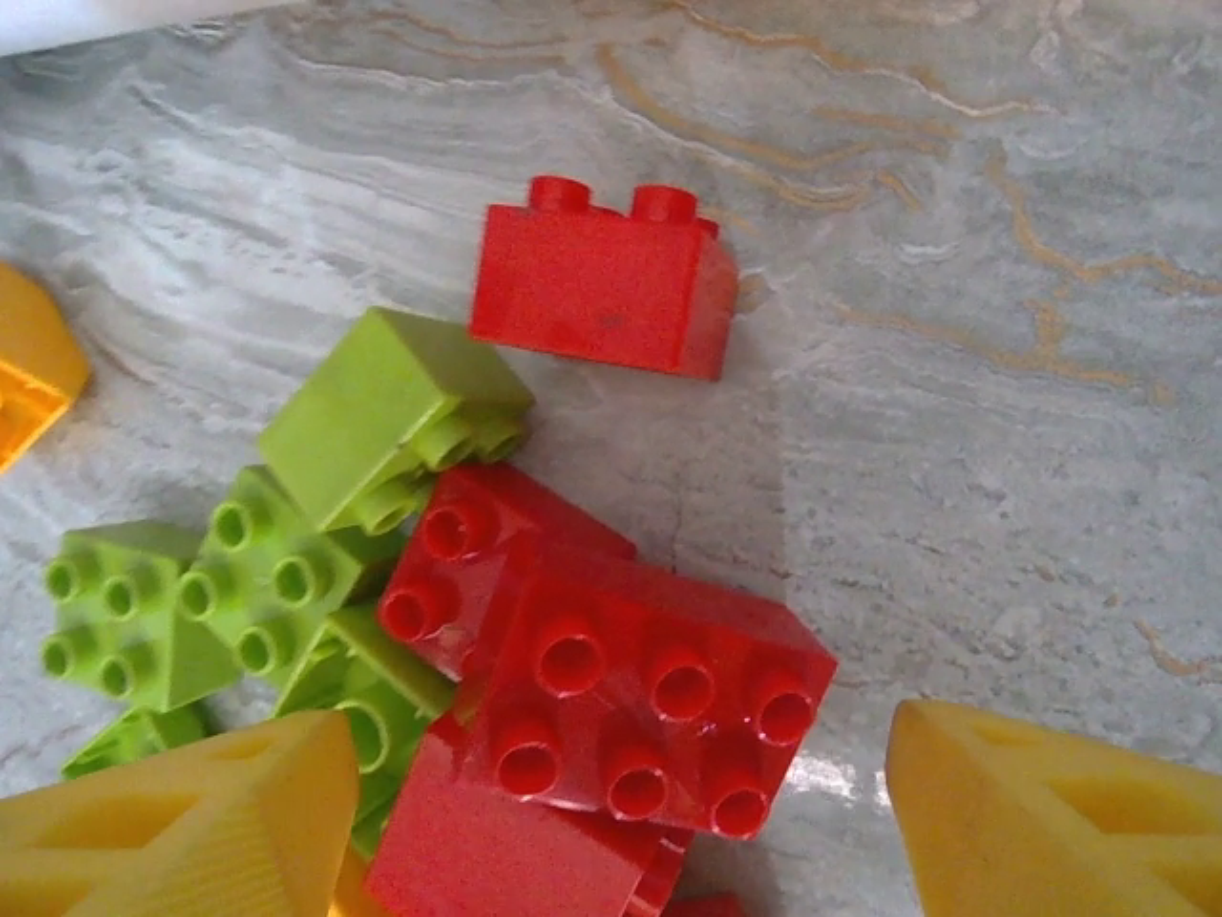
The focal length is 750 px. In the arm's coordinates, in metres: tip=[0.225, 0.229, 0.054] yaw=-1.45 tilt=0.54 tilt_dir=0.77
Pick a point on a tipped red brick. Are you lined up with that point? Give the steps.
Tipped red brick: at (608, 287)
Going straight down, the gripper lands at: (639, 723)
Gap right in the image ≈ -0.003 m
Gap up in the image ≈ 0.058 m
Image right, in the arm's axes = (cos(yaw), sin(yaw)) = (cos(-1.45), sin(-1.45)) = (0.121, -0.993)
Image up, in the arm's axes = (-sin(yaw), cos(yaw)) = (0.993, 0.121)
Move = gap right · image right + gap up · image up = -0.003 · (0.121, -0.993) + 0.058 · (0.993, 0.121) = (0.057, 0.010) m
Target = tip + move = (0.225, 0.229) + (0.057, 0.010) = (0.282, 0.239) m
Distance to move = √(0.057² + 0.010²) = 0.058 m
Lined up (within 0.02 m)? 0.058 ≥ 0.02, so no
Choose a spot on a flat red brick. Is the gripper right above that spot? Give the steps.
Flat red brick: at (640, 698)
Going straight down, the gripper lands at: (639, 723)
Gap right in the image ≈ 0.000 m
Gap up in the image ≈ 0.003 m
Image right, in the arm's axes = (cos(yaw), sin(yaw)) = (cos(-1.45), sin(-1.45)) = (0.121, -0.993)
Image up, in the arm's axes = (-sin(yaw), cos(yaw)) = (0.993, 0.121)
Move = gap right · image right + gap up · image up = 0.000 · (0.121, -0.993) + 0.003 · (0.993, 0.121) = (0.003, 0.000) m
Target = tip + move = (0.225, 0.229) + (0.003, 0.000) = (0.228, 0.229) m
Distance to move = √(0.003² + 0.000²) = 0.003 m
Lined up (within 0.02 m)? 0.003 < 0.02, so yes
